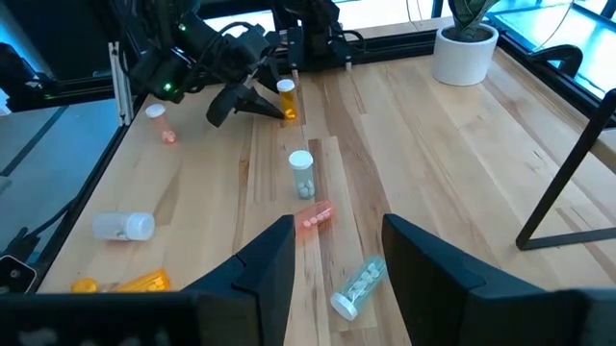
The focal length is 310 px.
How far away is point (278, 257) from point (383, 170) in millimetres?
356

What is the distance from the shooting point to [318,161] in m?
0.441

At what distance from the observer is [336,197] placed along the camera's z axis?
0.390 m

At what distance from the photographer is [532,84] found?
0.521 m

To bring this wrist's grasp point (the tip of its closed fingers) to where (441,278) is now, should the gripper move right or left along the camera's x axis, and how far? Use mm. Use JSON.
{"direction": "right", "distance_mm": 17}

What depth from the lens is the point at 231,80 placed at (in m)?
0.458

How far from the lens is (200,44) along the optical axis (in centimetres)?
41.9

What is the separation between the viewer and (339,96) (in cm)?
55.6

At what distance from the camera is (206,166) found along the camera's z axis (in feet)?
1.502

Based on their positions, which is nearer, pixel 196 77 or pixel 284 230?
pixel 284 230

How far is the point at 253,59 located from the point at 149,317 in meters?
0.451

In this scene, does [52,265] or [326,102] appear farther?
[326,102]

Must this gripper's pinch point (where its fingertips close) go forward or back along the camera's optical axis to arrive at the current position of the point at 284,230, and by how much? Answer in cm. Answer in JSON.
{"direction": "back", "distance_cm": 1.9}

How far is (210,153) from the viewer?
1.573 ft

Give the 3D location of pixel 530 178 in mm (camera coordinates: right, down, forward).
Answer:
(266, 5, 380)

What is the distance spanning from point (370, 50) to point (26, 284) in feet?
2.097

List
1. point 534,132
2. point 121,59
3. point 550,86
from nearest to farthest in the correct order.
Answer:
point 534,132 → point 550,86 → point 121,59

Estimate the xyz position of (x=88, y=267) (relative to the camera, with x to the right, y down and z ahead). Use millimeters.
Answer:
(-259, 106, 351)

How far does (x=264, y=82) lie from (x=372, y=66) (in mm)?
231

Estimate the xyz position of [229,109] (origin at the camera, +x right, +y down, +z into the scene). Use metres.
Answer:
(-0.122, -0.094, 0.446)

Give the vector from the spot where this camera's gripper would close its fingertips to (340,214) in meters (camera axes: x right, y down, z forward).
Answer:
(0.020, 0.029, 0.261)

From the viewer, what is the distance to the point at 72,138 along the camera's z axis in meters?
0.545

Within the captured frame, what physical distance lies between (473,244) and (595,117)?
0.164 metres

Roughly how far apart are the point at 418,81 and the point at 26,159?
69.0 centimetres

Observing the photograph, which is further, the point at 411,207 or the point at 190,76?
the point at 190,76

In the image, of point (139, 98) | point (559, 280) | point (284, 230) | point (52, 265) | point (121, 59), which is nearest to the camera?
point (284, 230)

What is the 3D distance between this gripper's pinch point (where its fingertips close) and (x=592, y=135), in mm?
214
